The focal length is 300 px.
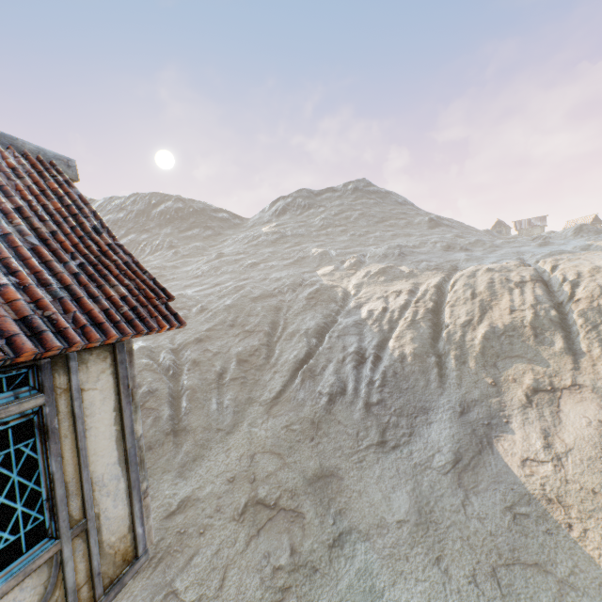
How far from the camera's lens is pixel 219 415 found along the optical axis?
2281cm

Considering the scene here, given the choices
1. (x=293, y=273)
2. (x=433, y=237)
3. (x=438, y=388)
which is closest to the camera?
(x=438, y=388)

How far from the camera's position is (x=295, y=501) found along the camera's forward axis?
16141 millimetres

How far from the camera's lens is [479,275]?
33781mm

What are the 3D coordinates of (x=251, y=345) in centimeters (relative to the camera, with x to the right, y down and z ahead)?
(-508, 459, 3094)

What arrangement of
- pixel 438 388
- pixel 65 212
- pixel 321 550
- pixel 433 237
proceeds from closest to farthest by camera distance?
1. pixel 65 212
2. pixel 321 550
3. pixel 438 388
4. pixel 433 237

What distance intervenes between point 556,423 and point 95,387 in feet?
74.3

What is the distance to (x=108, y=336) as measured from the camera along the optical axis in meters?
3.23

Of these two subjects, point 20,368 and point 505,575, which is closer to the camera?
point 20,368

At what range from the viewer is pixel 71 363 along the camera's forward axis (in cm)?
321

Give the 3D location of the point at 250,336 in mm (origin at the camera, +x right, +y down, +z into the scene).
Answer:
(-5465, 3831, 32688)

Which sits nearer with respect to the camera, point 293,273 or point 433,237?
point 293,273

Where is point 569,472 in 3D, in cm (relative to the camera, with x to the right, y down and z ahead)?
(1313, 839, 1472)

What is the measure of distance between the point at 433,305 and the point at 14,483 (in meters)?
33.1

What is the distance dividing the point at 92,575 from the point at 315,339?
27602 mm

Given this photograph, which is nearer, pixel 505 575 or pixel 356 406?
pixel 505 575

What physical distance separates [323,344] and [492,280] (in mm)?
19081

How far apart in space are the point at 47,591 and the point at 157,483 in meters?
18.6

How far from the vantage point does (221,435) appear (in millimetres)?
21266

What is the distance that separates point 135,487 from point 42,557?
109cm

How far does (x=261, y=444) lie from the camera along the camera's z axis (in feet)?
65.4

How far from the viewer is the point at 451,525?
13.9 meters

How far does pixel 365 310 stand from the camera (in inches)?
1314
